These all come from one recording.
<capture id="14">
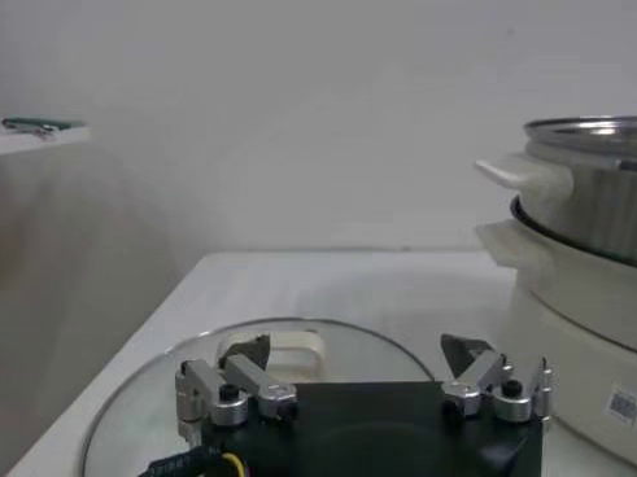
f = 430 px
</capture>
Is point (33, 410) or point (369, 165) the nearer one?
Point (369, 165).

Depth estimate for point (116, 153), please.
27.0 in.

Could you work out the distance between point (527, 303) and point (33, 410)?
38.5 in.

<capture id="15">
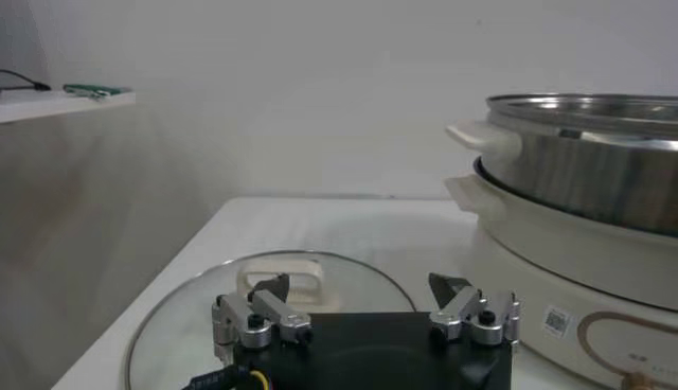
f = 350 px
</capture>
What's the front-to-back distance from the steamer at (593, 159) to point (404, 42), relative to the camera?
14.4 in.

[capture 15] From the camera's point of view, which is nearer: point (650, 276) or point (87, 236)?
Point (650, 276).

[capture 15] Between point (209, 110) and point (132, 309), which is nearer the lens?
Point (132, 309).

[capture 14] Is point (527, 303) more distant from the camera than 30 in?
No.

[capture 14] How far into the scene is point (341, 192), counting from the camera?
26.4 in.

